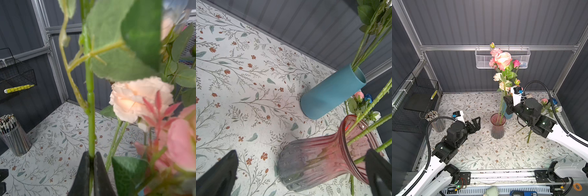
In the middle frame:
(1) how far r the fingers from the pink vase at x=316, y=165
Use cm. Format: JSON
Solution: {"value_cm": 17.8}
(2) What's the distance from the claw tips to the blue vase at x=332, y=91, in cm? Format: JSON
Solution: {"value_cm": 29.5}
